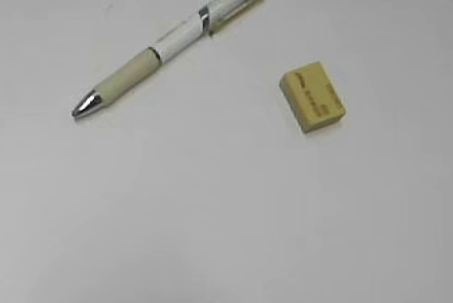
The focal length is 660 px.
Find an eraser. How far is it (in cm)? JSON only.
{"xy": [312, 97], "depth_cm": 34.1}
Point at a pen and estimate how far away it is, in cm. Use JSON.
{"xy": [176, 38], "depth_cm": 34.8}
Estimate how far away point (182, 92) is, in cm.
34.8
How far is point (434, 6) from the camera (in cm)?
37.5
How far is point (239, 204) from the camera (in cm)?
33.2
